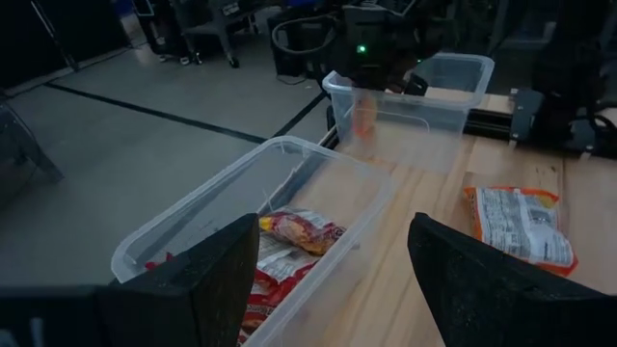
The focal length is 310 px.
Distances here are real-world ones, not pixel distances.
Operator: Give me the direct distance from the point at (47, 15) to the point at (25, 74). Round it.
Robot: 2 ft
Operator: Give me the direct distance from the point at (120, 166) to the point at (58, 82).
1) 5 ft
2) 8 ft
3) 13 ft
Robot: 2
Operator: Give me the direct distance from the point at (561, 252) to the point at (32, 59).
1) 24 ft
2) 15 ft
Robot: 2
